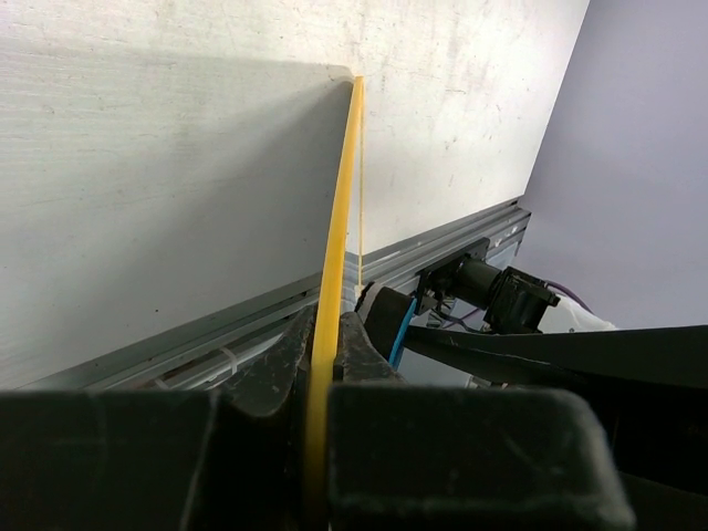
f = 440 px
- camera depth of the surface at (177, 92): 0.216 metres
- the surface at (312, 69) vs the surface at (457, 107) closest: the surface at (312, 69)
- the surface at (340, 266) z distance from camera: 0.128 metres
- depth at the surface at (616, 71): 0.671 metres
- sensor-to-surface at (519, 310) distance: 0.543 metres
